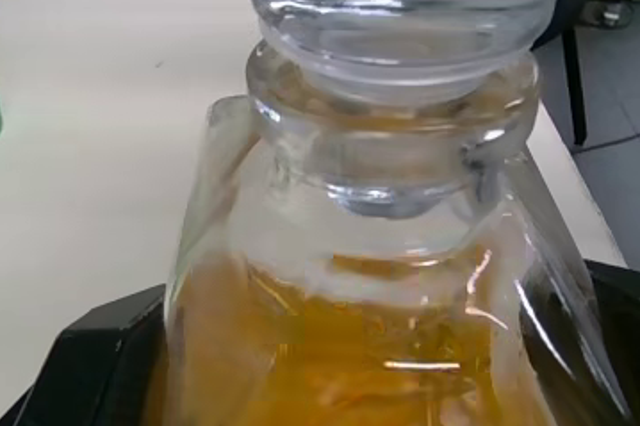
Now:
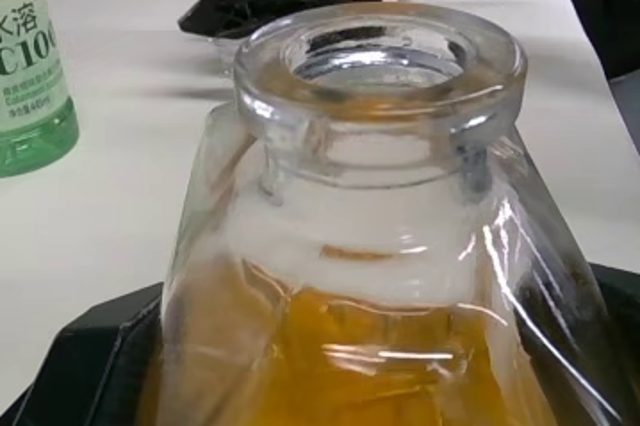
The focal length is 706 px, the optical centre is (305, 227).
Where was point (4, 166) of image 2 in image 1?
out of view
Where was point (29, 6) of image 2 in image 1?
out of view
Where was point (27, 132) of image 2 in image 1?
out of view
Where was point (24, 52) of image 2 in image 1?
out of view
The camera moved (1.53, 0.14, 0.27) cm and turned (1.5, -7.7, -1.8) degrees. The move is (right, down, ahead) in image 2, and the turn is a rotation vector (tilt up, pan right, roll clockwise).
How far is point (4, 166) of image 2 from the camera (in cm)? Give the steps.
Same point in image 1: out of view, so can't triangulate
Depth ≈ 32.3 cm
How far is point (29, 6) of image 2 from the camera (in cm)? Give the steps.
Same point in image 1: out of view, so can't triangulate
Depth ≈ 29.3 cm
